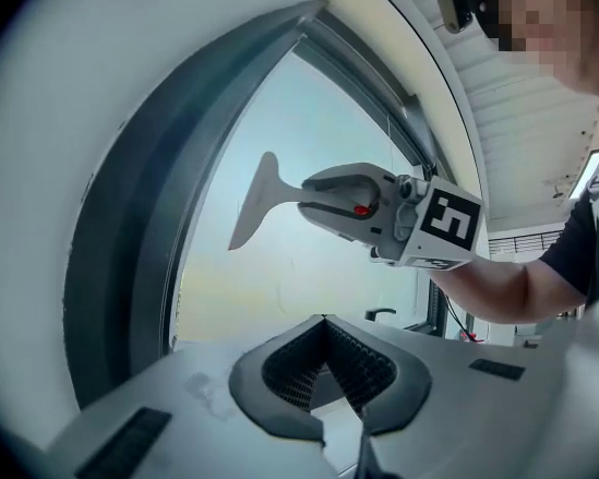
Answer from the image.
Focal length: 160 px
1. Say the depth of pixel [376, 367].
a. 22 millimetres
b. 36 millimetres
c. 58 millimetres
c
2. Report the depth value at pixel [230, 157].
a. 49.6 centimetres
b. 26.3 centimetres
b
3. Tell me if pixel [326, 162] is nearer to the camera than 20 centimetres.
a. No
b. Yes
a
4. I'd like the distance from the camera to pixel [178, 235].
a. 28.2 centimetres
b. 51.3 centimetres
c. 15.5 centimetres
c
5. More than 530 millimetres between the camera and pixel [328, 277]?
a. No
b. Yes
a
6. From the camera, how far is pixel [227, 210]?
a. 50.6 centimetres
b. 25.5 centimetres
b
